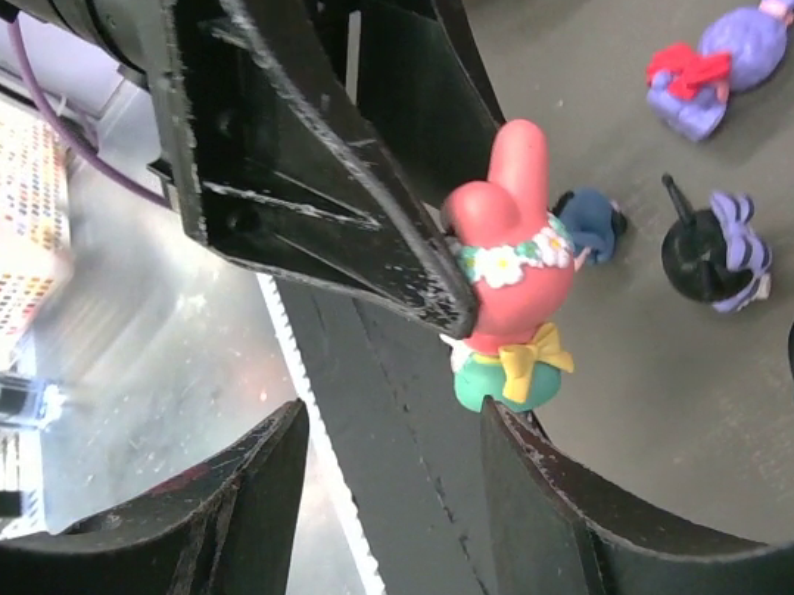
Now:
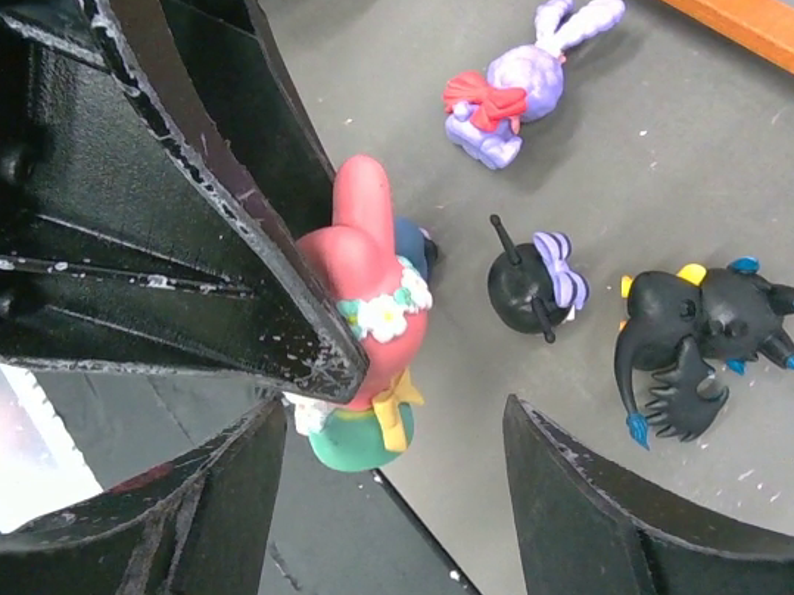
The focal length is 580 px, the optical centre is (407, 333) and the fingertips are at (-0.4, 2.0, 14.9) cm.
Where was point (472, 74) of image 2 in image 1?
[680, 44]
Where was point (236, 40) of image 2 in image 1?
[424, 28]
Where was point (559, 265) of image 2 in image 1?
[734, 227]
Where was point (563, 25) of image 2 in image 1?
out of view
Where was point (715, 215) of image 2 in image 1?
out of view
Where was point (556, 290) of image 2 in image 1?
[727, 253]
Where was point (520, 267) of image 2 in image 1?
[693, 230]
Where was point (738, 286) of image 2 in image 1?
out of view
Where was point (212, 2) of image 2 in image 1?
out of view
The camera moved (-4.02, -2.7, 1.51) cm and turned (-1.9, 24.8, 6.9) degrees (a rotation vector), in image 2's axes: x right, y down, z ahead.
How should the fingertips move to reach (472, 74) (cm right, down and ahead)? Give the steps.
Match in image 1: (680, 44)
Lens distortion: small
Corrected for the turn = (680, 44) rotated by (1.9, -24.8, -6.9) degrees = (380, 31)
Parallax in x = 380 − 472 = -92 px
Pixels from centre = 380 − 407 = -27 px
Depth = (focal length × move right − pixels from centre × move ahead) / parallax = (580 × (-4.02) − (-27) × 1.51) / (-92) = (-2331.6 − (-40.77)) / (-92) = -2290.83 / (-92) = 24.9 cm
Right of the camera = (x − centre x) × depth / focal length = (472 − 407) × 24.9 / 580 = 2.8 cm
Down from the camera = (y − centre y) × depth / focal length = (74 − 333) × 24.9 / 580 = -11.1 cm
Offset = (right, down, depth) − fingertips = (2.8, -11.1, 24.9) − (-0.4, 2.0, 14.9) = (3.2, -13.1, 10.0) cm
Between the fingers? no
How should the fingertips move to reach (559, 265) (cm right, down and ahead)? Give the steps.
Match in image 1: (734, 227)
Lens distortion: small
Corrected for the turn = (734, 227) rotated by (1.9, -24.8, -6.9) degrees = (442, 201)
Parallax in x = 442 − 559 = -117 px
Pixels from centre = 442 − 407 = 35 px
Depth = (focal length × move right − pixels from centre × move ahead) / parallax = (580 × (-4.02) − 35 × 1.51) / (-117) = (-2331.6 − 52.85) / (-117) = -2384.45 / (-117) = 20.4 cm
Right of the camera = (x − centre x) × depth / focal length = (559 − 407) × 20.4 / 580 = 5.3 cm
Down from the camera = (y − centre y) × depth / focal length = (265 − 333) × 20.4 / 580 = -2.4 cm
Offset = (right, down, depth) − fingertips = (5.3, -2.4, 20.4) − (-0.4, 2.0, 14.9) = (5.7, -4.4, 5.5) cm
Between the fingers? no
